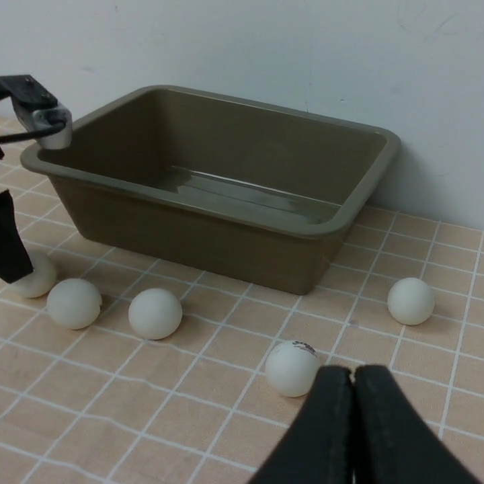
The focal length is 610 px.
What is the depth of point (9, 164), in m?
0.713
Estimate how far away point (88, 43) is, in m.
0.717
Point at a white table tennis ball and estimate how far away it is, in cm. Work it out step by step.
Position in the image: (411, 301)
Opposite edges: (411, 277), (411, 325)
Size in the image = 325 − 277 = 48 px
Physical size ≈ 4.0 cm
Depth = focal length × physical size / size in the image = 610 × 4.0 / 48 = 50.8 cm
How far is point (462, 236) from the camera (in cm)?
65.4
